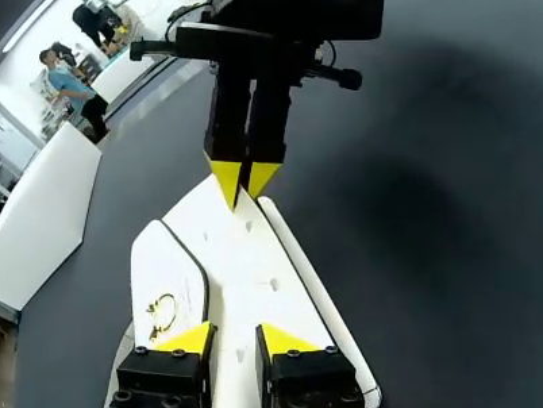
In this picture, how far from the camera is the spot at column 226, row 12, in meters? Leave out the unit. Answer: 0.125
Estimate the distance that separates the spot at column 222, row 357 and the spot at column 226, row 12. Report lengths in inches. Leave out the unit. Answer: 7.0
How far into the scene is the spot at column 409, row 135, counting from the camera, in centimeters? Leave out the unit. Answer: 23.8
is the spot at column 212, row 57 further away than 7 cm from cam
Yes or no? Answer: yes
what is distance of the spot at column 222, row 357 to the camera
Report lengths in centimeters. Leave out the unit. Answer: 12.8
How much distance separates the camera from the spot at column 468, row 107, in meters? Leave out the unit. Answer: 0.222
